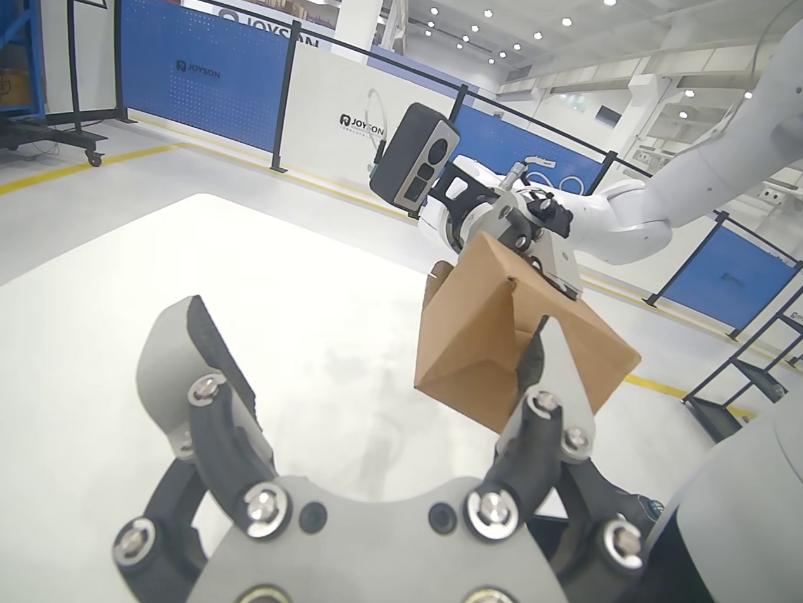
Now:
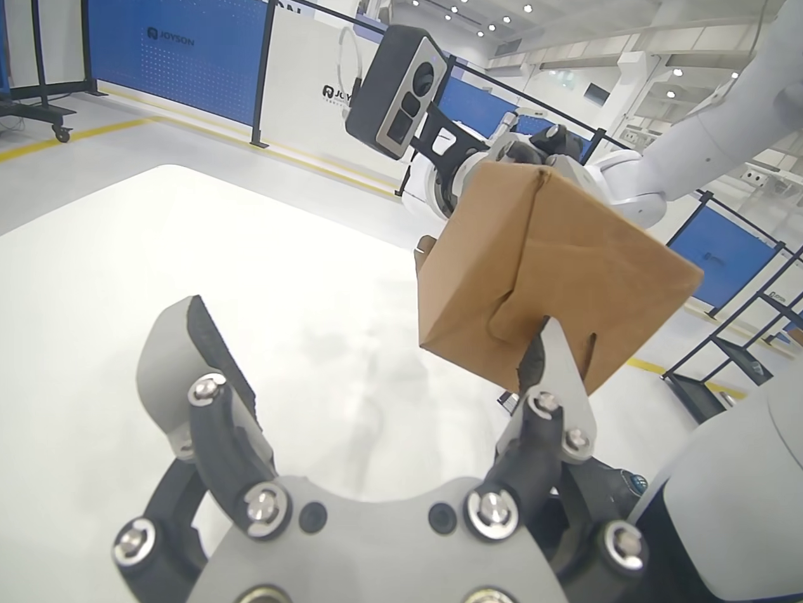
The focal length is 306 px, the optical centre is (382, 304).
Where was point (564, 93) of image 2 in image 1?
[575, 116]
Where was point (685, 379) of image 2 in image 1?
[707, 403]
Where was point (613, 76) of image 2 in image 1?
[624, 98]
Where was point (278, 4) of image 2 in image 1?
[299, 39]
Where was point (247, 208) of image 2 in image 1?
[271, 234]
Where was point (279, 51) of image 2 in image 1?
[299, 83]
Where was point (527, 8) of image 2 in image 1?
[537, 35]
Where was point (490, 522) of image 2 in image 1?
on the gripper
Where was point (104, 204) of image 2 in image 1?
[143, 230]
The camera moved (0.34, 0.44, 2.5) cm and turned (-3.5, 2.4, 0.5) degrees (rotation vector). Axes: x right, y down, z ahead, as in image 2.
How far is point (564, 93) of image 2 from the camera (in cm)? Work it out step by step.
In image 1: (575, 116)
Lens distortion: too large to triangulate
Depth by eye ≈ 467.6 cm
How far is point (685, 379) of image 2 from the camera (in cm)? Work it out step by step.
In image 1: (707, 403)
Lens distortion: too large to triangulate
Depth by eye ≈ 190.1 cm
